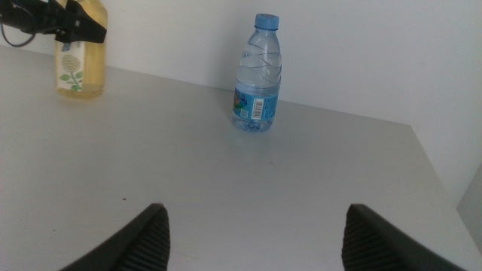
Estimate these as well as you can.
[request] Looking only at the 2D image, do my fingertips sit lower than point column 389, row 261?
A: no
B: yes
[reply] A
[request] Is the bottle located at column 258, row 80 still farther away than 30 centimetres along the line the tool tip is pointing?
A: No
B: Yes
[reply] B
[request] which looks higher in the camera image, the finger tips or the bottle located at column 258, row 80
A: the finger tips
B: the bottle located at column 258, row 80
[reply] B
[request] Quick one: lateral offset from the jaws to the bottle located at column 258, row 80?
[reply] Right 1.8 centimetres
